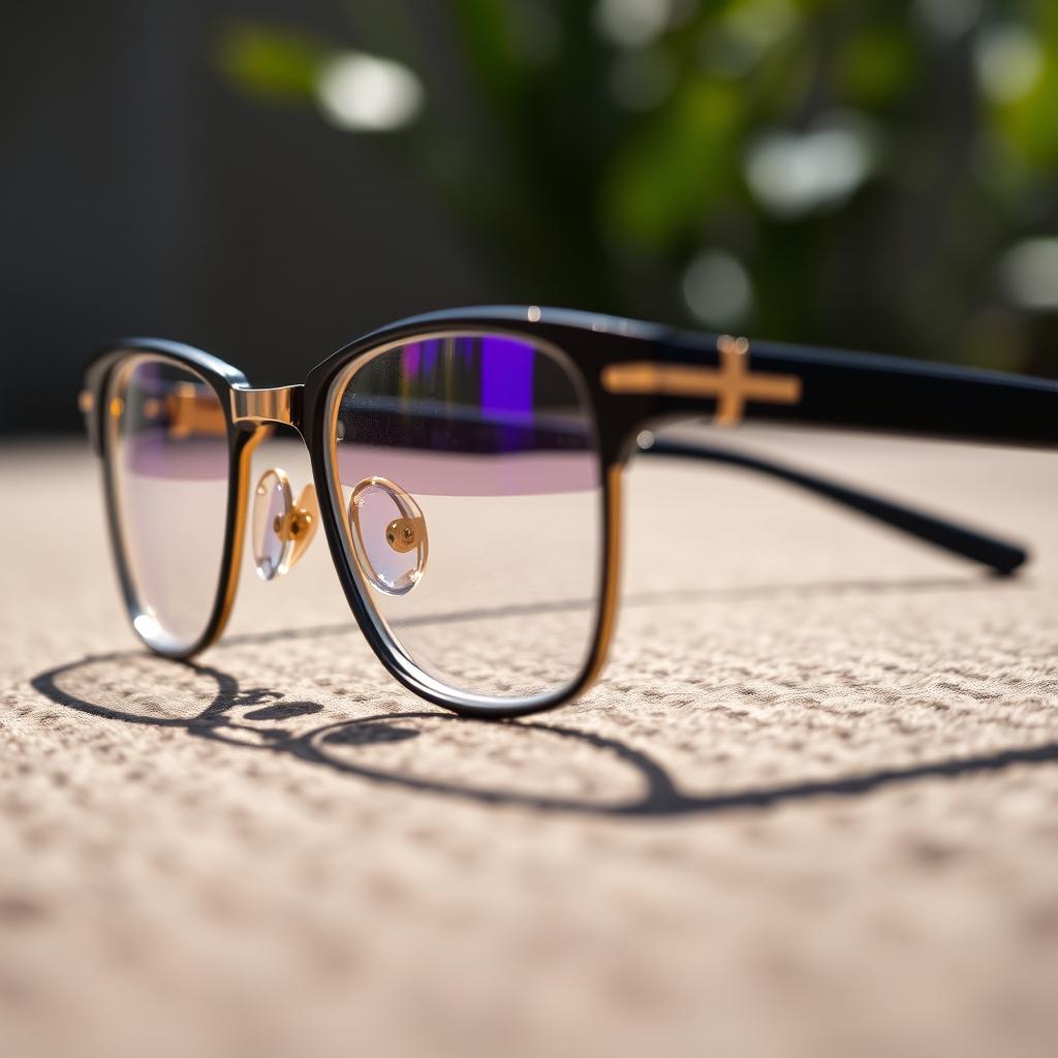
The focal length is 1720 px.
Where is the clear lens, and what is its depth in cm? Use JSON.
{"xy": [474, 509], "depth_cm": 21.4}
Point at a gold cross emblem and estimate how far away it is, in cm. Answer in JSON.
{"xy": [708, 381], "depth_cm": 18.2}
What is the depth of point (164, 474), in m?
0.260
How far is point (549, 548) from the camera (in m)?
0.207
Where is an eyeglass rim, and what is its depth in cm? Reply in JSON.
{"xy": [331, 511], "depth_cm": 21.5}
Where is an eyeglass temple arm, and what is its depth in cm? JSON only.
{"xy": [861, 501], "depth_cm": 32.5}
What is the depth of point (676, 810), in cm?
16.2
